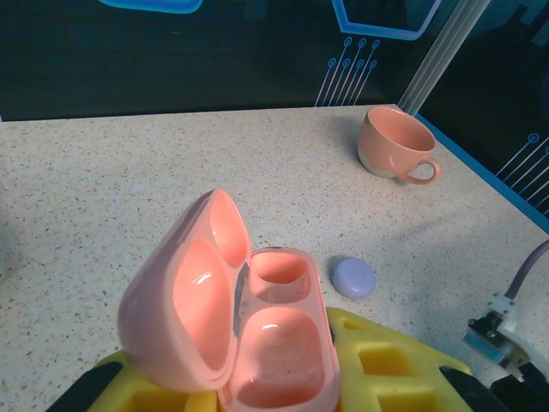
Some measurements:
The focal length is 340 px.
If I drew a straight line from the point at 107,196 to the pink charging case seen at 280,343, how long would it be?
Roughly 13.8 inches
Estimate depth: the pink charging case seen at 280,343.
Roughly 2.9 inches
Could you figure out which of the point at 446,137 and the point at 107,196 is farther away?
The point at 446,137
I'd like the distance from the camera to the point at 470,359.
Roughly 13.9 inches
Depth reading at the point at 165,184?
Roughly 15.9 inches
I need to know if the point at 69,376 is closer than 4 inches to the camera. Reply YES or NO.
NO
